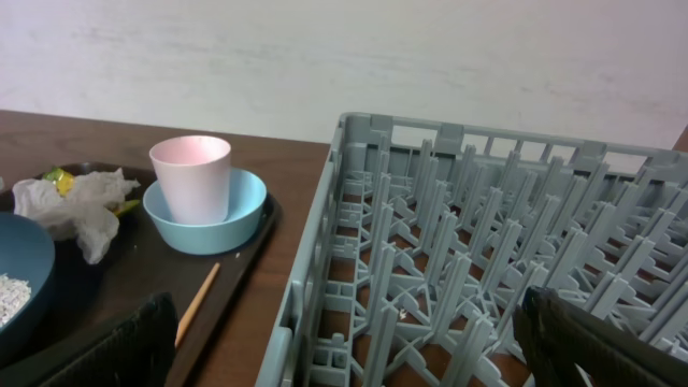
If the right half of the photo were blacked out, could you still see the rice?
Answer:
Yes
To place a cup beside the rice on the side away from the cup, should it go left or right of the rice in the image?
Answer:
Left
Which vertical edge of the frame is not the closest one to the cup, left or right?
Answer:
Right
